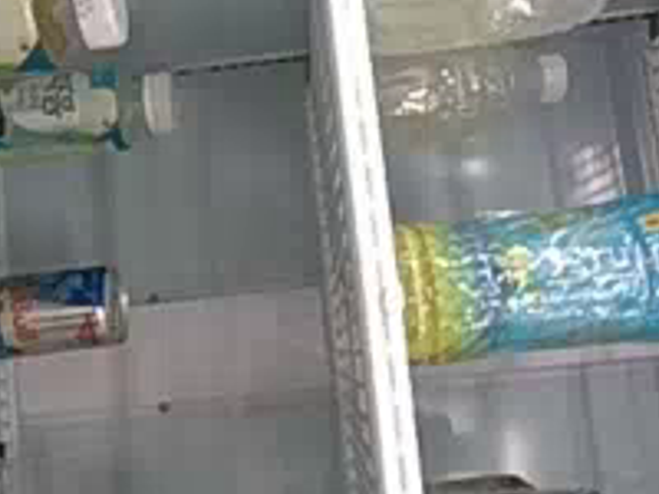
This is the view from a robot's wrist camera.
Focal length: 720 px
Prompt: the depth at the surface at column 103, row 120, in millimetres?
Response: 449 millimetres

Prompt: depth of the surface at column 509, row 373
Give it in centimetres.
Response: 60.1 centimetres

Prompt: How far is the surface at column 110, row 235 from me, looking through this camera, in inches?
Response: 23.5 inches

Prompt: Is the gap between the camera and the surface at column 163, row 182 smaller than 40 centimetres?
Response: no

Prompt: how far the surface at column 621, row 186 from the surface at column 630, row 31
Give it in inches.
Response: 4.9 inches

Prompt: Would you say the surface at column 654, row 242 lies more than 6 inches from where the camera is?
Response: yes

